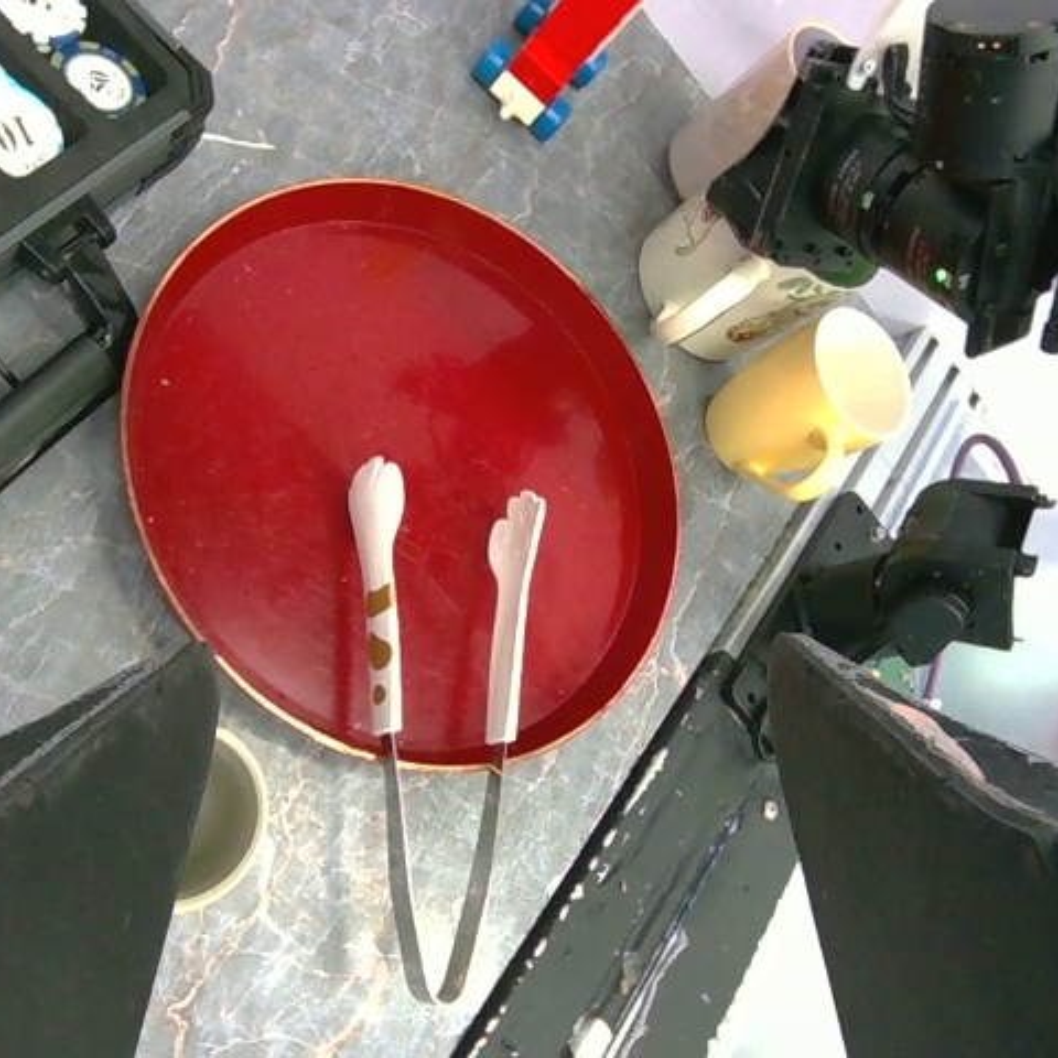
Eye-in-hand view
**Consider the red tray at column 371, row 329. Is the mug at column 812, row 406 to its right or its left in the image? Format: JSON**
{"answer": "right"}

**Is the mug less than 180 millimeters wide? Format: JSON**
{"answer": true}

